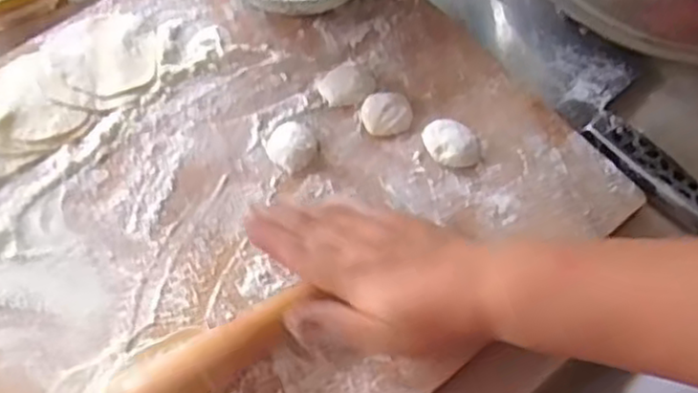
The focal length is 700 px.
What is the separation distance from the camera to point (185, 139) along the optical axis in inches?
18.65

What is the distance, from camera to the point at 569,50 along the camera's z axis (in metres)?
0.52

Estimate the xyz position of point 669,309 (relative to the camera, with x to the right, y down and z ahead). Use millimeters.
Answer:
(154, 54, 323)

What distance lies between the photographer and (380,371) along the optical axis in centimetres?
40.0

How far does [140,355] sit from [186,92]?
0.596ft

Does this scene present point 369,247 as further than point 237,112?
No

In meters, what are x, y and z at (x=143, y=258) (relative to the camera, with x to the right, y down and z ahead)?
(-0.123, 0.039, 0.434)

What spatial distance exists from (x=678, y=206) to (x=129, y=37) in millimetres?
384

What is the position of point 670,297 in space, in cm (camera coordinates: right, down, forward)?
(15.5, 4.9, 32.4)

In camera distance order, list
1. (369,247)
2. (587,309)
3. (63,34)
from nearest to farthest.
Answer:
(587,309) < (369,247) < (63,34)

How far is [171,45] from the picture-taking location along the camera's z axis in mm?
504

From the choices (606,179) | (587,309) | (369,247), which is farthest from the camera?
(606,179)

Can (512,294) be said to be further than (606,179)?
No

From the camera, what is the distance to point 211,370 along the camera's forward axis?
375mm

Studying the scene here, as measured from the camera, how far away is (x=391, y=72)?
49.7cm

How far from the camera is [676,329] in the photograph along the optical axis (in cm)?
32.2

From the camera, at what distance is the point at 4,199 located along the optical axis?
1.491 ft

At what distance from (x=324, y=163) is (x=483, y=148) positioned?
105 millimetres

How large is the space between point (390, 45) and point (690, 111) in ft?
0.73

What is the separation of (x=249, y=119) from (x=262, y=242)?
108 mm

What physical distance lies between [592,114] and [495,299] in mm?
207

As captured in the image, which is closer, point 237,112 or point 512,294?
point 512,294

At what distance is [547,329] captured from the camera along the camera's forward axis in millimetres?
343
